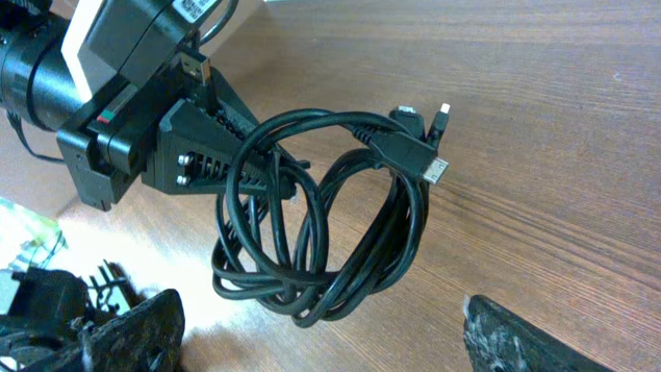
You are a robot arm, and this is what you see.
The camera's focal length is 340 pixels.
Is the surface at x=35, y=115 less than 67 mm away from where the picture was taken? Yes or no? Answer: no
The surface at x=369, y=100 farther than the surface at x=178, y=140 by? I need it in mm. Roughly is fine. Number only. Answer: 367
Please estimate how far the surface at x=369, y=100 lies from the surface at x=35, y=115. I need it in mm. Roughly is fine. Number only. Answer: 430
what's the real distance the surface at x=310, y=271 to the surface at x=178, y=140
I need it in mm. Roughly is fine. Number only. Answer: 90
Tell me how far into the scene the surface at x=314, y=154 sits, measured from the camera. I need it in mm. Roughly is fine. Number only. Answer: 514
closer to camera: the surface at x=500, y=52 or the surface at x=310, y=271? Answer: surface at x=310, y=271
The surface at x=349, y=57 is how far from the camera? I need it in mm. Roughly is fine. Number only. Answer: 623
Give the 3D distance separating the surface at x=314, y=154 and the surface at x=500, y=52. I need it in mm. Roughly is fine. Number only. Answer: 295
